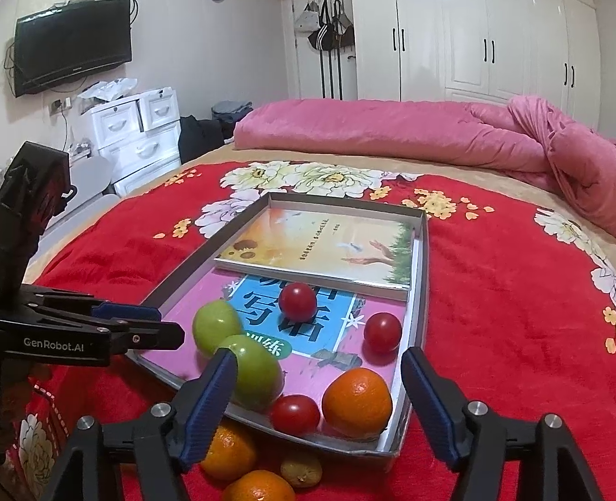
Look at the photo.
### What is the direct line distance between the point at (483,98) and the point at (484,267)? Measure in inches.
Just about 99.5 inches.

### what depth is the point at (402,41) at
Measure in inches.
It's 74.5 inches away.

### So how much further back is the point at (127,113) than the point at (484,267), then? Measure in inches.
by 32.9 inches

